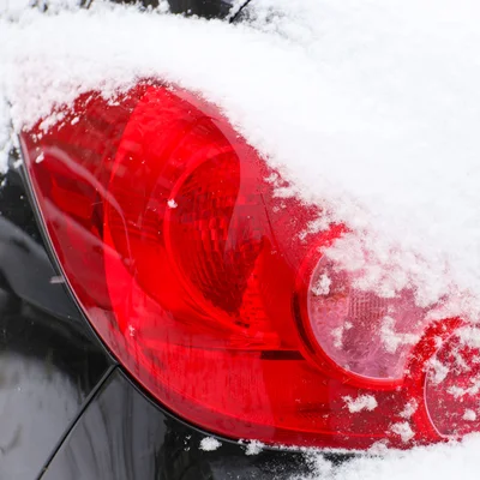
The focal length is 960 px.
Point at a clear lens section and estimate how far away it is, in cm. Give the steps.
Location: (363, 324)
Endpoints: (310, 282), (407, 359)
Span in the image = sqrt((407 - 310)^2 + (359 - 282)^2) = 124 px
Real span ≈ 8.8 cm
Depth = focal length * real span / span in the image = 960 * 8.8 / 124 = 68.1 cm
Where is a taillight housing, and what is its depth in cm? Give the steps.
Location: (243, 288)
Endpoints: (27, 135), (454, 437)
Span in the image = sqrt((454 - 27)^2 + (437 - 135)^2) = 523 px
Real span ≈ 37.2 cm
Depth = focal length * real span / span in the image = 960 * 37.2 / 523 = 68.3 cm
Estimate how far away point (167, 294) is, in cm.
67.1
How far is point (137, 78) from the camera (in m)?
0.695
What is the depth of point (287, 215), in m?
0.664
